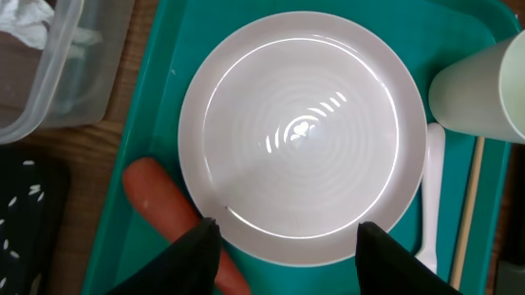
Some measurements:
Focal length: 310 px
Operator: The white plate seen at (302, 122) to the carrot seen at (159, 201), how far? Tell me briefly.
Robot: Straight line: 11.6 centimetres.
Operator: What's the white plate's width? Tell me briefly.
Robot: Somewhere near 18.5 centimetres.
